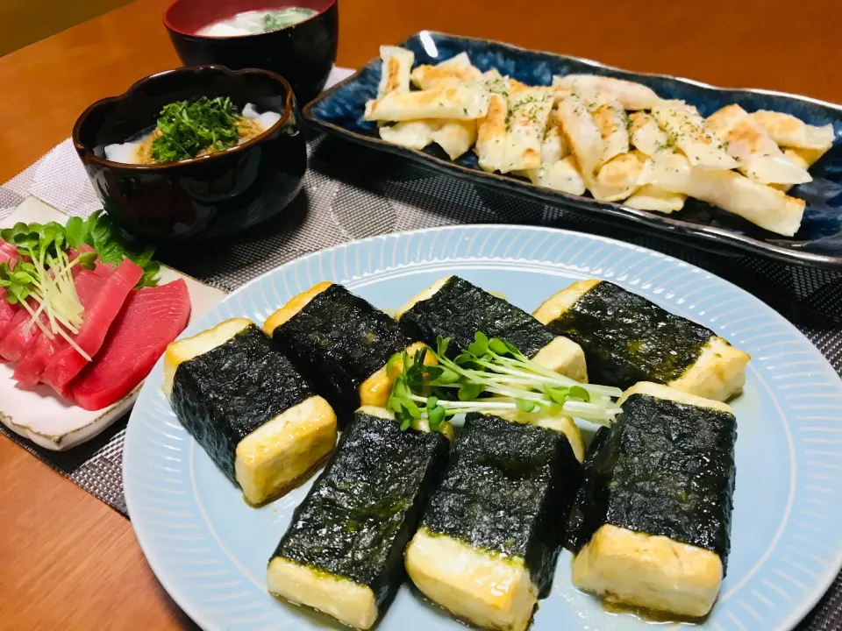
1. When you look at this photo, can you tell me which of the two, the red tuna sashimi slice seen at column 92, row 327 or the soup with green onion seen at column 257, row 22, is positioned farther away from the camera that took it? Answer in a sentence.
The soup with green onion is deeper.
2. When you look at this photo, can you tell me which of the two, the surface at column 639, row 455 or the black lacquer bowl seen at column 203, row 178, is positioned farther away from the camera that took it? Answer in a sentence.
The black lacquer bowl seen at column 203, row 178 is deeper.
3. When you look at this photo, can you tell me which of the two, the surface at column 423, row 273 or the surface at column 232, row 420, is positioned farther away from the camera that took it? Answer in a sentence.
The surface at column 423, row 273 is deeper.
